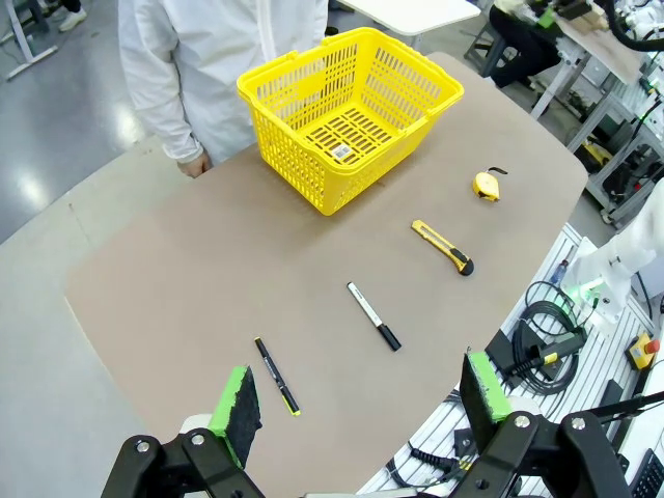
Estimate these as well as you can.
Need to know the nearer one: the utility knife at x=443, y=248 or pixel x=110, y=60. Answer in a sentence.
Out of the utility knife at x=443, y=248 and pixel x=110, y=60, closest to the camera is the utility knife at x=443, y=248.
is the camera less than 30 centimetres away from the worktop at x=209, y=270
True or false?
False.
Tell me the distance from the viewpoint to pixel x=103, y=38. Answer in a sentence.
Pixel x=103, y=38 is at a depth of 215.1 centimetres.
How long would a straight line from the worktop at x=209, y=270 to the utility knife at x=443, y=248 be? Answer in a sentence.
The direct distance between the worktop at x=209, y=270 and the utility knife at x=443, y=248 works out to 42.9 centimetres.
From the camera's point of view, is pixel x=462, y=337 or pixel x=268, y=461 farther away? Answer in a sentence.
Between pixel x=462, y=337 and pixel x=268, y=461, the one that lies farther from the camera is pixel x=462, y=337.
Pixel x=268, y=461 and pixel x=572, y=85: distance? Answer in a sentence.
The vector from pixel x=268, y=461 to pixel x=572, y=85 has a length of 335.3 centimetres.
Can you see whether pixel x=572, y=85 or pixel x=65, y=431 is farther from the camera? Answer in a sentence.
Between pixel x=572, y=85 and pixel x=65, y=431, the more distant from the lens is pixel x=572, y=85.
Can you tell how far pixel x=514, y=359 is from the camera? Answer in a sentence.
The distance from the camera to pixel x=514, y=359 is 77.7 centimetres.
